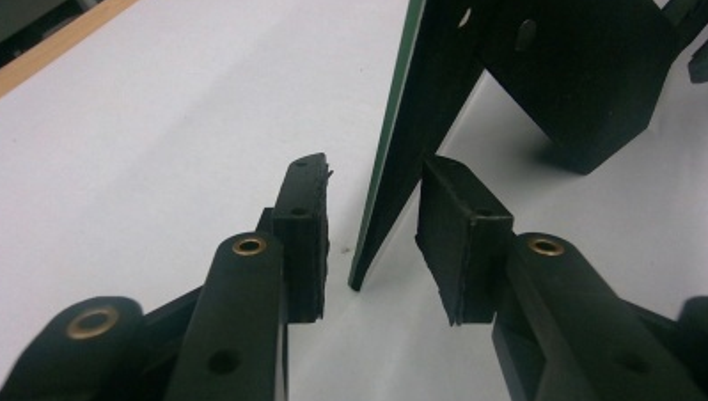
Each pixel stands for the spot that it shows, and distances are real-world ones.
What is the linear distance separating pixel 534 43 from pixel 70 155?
253mm

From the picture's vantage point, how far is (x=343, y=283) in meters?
0.16

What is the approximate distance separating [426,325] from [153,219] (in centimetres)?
14.1

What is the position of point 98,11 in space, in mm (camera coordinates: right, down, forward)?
(-252, -186, 372)

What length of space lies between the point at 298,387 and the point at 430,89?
110 millimetres

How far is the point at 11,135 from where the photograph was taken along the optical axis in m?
0.25

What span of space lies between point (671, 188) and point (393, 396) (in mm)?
148

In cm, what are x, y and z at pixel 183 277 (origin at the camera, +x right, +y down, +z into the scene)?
(-7.6, 3.4, 16.8)

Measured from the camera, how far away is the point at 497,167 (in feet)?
0.61

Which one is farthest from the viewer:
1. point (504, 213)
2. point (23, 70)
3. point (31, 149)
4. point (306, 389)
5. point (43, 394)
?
point (23, 70)

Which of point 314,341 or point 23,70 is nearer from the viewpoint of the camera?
point 314,341

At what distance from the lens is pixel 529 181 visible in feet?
0.58

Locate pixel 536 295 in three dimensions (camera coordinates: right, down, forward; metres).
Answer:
(0.030, 0.016, 0.064)

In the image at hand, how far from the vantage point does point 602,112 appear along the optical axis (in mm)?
153

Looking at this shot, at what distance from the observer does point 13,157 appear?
0.23 meters

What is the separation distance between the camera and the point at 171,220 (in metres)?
0.19

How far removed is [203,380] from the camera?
0.158 ft

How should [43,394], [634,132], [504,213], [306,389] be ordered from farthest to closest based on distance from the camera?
[634,132] → [306,389] → [504,213] → [43,394]

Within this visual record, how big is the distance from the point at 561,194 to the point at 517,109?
0.06 m

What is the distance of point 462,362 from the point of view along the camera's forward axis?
0.14 m

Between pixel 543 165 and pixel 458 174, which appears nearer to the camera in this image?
pixel 458 174

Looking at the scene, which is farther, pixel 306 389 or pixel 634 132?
pixel 634 132

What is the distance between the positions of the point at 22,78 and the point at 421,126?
14.34 inches
